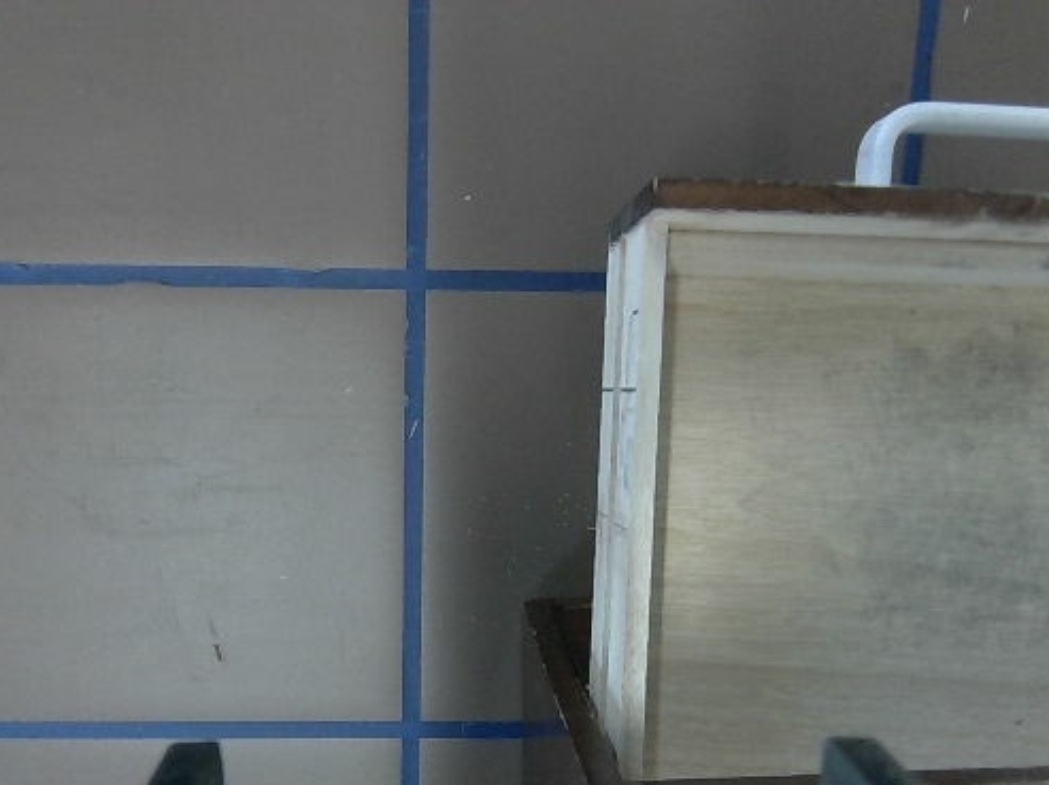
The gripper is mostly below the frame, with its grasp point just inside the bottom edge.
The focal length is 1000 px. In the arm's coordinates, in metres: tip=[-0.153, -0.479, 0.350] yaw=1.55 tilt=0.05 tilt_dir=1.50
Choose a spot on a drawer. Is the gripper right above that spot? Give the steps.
Drawer: at (881, 490)
Spot straight below the gripper: (457, 441)
Gap right in the image ≈ 0.163 m
Gap up in the image ≈ -0.006 m
Image right, in the arm's axes = (cos(yaw), sin(yaw)) = (cos(1.55), sin(1.55)) = (0.021, 1.000)
Image up, in the arm's axes = (-sin(yaw), cos(yaw)) = (-1.000, 0.021)
Move = gap right · image right + gap up · image up = 0.163 · (0.021, 1.000) + (-0.006) · (-1.000, 0.021) = (0.009, 0.163) m
Target = tip + move = (-0.153, -0.479) + (0.009, 0.163) = (-0.144, -0.316) m
Length of the move = √(0.009² + 0.163²) = 0.163 m
Lined up (within 0.02 m)? 0.163 ≥ 0.02, so no
